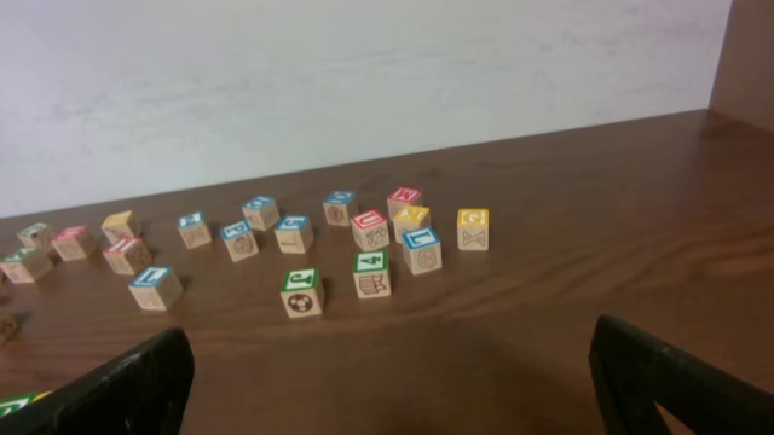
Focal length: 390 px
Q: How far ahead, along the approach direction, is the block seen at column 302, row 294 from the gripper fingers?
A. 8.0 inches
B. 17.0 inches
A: A.
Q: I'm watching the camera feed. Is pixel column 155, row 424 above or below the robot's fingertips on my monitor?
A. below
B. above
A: A.
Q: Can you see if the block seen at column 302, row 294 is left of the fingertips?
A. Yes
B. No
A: A.
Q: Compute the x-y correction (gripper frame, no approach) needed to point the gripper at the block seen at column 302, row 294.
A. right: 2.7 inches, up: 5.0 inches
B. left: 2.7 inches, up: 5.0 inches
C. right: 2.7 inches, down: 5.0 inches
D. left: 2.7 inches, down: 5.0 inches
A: D.
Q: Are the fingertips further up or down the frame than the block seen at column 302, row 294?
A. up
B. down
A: B.
